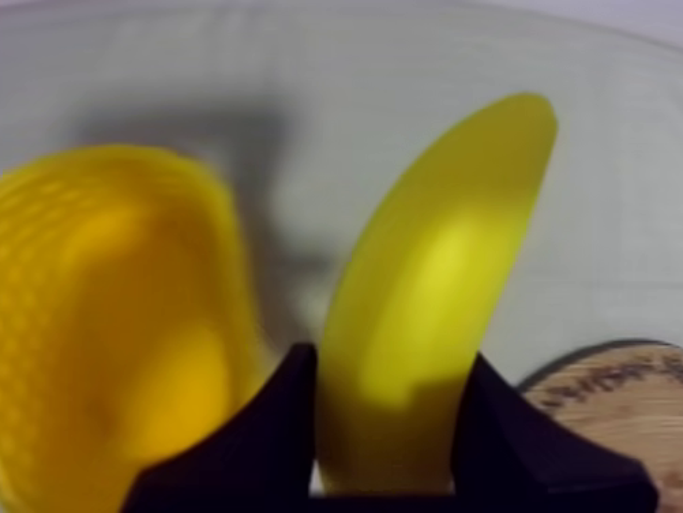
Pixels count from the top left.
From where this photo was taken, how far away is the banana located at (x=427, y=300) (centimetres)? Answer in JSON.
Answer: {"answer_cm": 10.3}
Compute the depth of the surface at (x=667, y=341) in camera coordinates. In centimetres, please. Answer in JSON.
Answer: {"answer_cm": 36.6}
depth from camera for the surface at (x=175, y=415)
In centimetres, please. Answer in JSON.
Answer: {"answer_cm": 36.0}
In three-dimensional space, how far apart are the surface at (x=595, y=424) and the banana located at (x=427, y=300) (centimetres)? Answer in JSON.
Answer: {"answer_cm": 33.5}
